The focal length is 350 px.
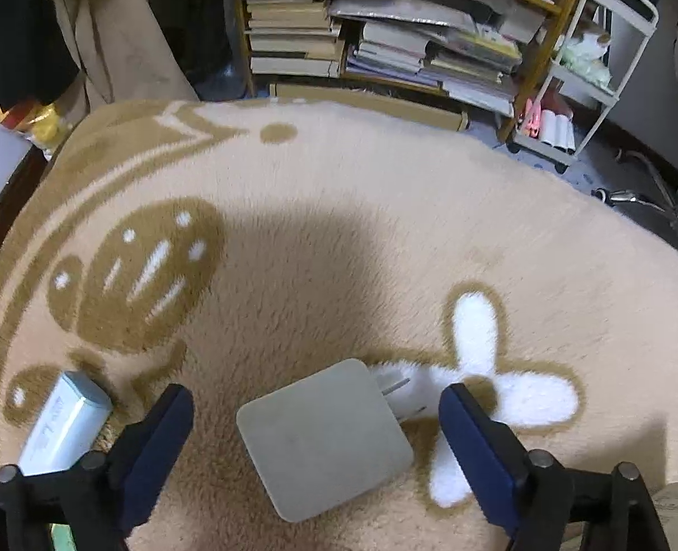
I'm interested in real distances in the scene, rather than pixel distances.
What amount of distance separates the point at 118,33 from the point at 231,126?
24.95 inches

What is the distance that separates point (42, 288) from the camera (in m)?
0.155

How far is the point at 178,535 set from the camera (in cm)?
10.2

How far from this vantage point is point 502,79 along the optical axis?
0.695 meters

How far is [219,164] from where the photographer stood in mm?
190

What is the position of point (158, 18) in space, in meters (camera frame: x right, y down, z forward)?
(-0.373, -0.565, 0.514)

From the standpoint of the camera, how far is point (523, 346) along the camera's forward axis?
0.482 feet

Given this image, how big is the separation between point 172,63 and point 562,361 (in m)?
0.831

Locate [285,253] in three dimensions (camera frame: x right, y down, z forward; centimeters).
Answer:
(-2.5, -1.1, 16.3)

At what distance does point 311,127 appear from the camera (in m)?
0.205

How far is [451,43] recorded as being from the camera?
622 mm

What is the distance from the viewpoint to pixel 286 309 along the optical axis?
0.491 ft

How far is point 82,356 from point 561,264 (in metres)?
0.268

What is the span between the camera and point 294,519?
3.59 inches

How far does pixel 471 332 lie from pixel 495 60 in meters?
0.780

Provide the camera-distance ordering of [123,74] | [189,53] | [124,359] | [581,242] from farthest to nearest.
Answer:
[189,53], [123,74], [581,242], [124,359]

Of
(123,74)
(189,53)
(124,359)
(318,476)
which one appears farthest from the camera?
(189,53)

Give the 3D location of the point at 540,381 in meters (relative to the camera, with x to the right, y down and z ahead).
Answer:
(0.097, 0.048, 0.139)

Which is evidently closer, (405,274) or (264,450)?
(264,450)

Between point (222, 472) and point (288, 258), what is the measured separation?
100mm

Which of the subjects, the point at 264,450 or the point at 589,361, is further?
the point at 589,361

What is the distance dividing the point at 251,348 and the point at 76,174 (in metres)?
0.201

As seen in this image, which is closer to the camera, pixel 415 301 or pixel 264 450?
pixel 264 450
